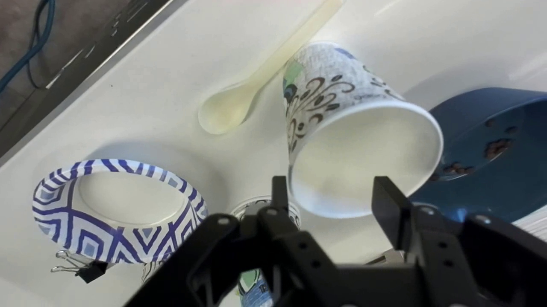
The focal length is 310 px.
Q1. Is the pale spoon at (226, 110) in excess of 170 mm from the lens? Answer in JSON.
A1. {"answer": true}

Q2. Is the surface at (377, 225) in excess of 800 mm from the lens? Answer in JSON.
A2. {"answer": false}

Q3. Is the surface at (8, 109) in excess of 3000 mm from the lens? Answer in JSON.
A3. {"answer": false}

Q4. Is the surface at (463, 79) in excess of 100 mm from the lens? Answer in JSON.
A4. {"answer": true}

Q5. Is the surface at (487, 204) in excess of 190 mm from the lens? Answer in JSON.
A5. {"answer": true}

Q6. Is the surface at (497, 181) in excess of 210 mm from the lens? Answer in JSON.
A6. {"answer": true}

